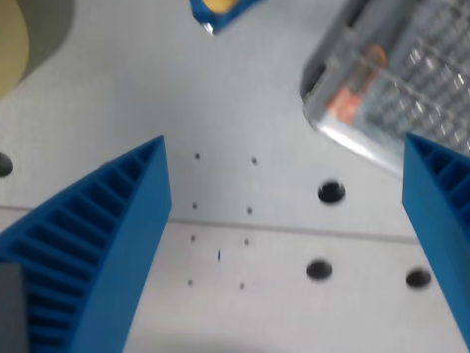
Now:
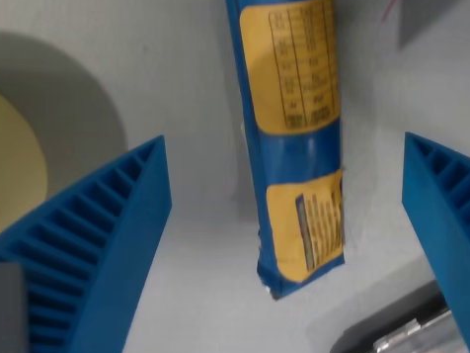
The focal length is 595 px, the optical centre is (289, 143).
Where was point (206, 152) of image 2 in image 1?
out of view
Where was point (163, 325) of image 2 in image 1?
[160, 116]
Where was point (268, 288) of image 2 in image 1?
[208, 29]
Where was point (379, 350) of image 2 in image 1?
[332, 68]
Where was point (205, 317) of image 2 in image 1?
[189, 96]
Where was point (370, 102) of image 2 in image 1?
out of view
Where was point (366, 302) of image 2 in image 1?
[309, 33]
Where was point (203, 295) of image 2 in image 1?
[178, 75]
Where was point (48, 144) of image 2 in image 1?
out of view
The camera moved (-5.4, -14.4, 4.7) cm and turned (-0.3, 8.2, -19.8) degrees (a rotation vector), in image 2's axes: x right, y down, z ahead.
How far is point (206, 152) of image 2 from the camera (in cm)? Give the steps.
In image 1: out of view, so can't triangulate
Depth by eye ≈ 26.0 cm
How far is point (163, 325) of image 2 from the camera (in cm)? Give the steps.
In image 1: (160, 116)
Lens distortion: small
With the camera's turn undone = (160, 116) rotated by (0.3, -8.2, 19.8) degrees = (87, 53)
Parallax in y = 53 - 325 = -272 px
Pixels from centre = 53 - 143 = -90 px
Depth = (focal length × move down - pixels from centre × move ahead) / parallax = (595 × (-14.4) - (-90) × 4.7) / (-272) = (-8568 - (-423)) / (-272) = -8145 / (-272) = 29.9 cm
